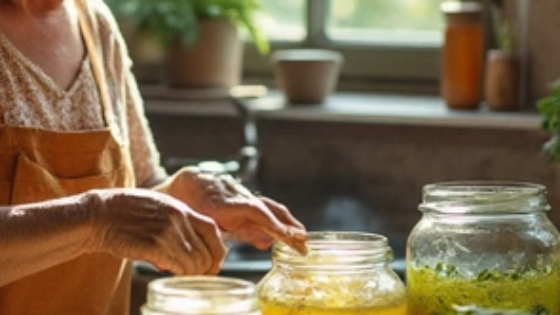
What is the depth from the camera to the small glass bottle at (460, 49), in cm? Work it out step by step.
Edges: (462, 1), (462, 109)
Physical span across the view ≈ 22.4 cm
Span in pixels = 109 − 1 = 108 px
Focal length ≈ 1710 px
Depth = focal length × physical span ÷ span in pixels = 1710 × 22.4 ÷ 108 = 354.7 cm
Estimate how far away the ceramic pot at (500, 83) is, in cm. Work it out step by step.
Edges: (501, 49), (501, 111)
Physical span across the view ≈ 12.5 cm
Span in pixels = 111 − 49 = 62 px
Depth = focal length × physical span ÷ span in pixels = 1710 × 12.5 ÷ 62 = 344.8 cm
